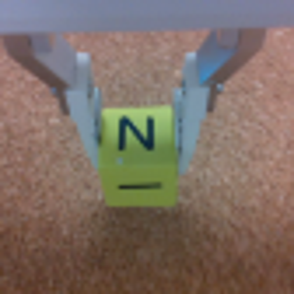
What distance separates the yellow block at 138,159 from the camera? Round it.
17 cm.
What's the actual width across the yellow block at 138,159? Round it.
4 cm.
